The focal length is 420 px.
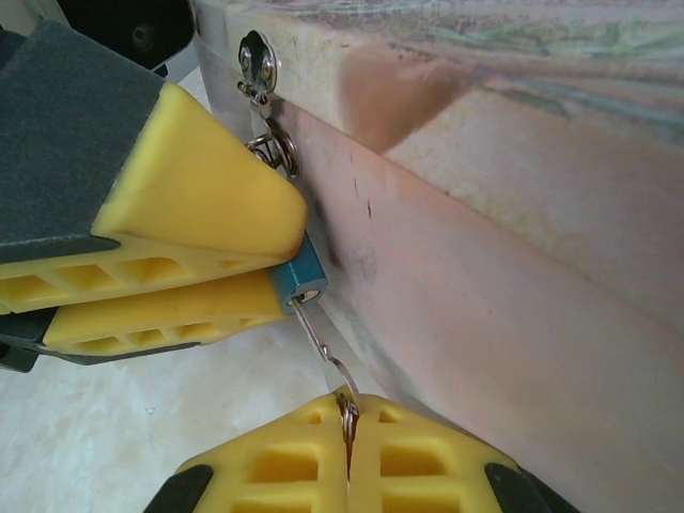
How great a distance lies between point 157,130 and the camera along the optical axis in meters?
0.08

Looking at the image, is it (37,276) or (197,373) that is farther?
(197,373)

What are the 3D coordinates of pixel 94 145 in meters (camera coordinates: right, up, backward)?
(-0.044, 0.020, -0.073)

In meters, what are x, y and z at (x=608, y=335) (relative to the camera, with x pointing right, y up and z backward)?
(0.027, -0.007, -0.042)

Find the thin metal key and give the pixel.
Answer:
(312, 329)

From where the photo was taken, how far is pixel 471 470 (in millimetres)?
62

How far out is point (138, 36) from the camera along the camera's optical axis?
0.14 m

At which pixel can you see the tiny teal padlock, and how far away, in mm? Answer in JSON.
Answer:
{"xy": [298, 280], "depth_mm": 95}

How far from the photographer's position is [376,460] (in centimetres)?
6.6

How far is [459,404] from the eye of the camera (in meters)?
0.07

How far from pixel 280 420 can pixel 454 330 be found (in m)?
0.04

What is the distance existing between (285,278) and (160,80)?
0.159ft

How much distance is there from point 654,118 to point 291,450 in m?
0.07

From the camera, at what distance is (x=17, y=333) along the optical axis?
100mm

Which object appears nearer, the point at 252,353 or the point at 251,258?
the point at 251,258

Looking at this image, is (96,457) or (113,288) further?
(96,457)

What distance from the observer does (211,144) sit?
0.271 ft

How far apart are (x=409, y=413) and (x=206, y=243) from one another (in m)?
0.05

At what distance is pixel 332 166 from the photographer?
85mm
